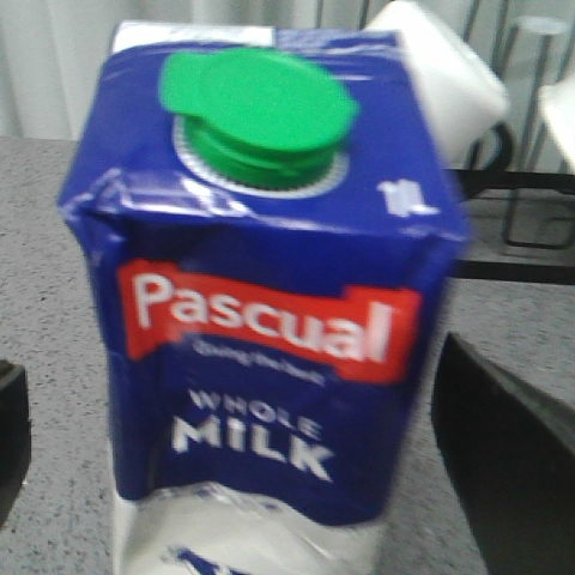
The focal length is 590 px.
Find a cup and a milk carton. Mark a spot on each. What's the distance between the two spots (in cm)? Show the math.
Cup: at (462, 96), depth ≈ 29.8 cm
Milk carton: at (258, 198), depth ≈ 10.5 cm
Gap in the image plane ≈ 13.3 cm
Depth gap = 29.8 − 10.5 = 19.3 cm
Distance = √(gap in the image plane² + depth gap²) = √(13.3² + 19.3²) = 23.4 cm
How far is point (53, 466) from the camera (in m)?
0.282
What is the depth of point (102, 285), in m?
0.112
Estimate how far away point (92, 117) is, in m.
0.119
